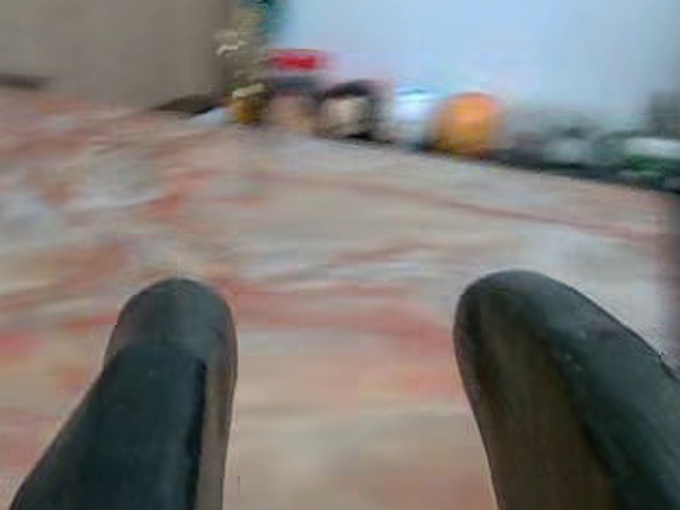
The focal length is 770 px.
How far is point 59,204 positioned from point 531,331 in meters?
0.550

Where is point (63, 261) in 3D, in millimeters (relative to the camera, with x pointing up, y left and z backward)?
(-4, 183, -481)

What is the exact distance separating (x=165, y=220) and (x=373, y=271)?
0.166 metres

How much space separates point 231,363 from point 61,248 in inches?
17.54

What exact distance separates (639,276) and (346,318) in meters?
0.228

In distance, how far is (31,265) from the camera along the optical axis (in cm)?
47.0

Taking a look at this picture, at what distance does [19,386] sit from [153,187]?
316 mm

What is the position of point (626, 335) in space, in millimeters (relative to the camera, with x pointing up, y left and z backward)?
(-8, -29, -81)

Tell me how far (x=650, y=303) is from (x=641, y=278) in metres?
0.042

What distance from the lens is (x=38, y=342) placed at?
38.3cm

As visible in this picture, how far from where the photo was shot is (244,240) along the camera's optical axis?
21.35 inches

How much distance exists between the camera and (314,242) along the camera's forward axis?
55.1cm

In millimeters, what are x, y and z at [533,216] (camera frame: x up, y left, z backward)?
(31, -156, -651)

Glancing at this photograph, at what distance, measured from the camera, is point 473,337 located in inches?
4.01

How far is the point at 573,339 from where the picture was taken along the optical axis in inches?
3.17

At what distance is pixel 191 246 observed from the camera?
0.523 m

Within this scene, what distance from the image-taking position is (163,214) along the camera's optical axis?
22.71 inches

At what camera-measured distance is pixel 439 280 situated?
0.509m
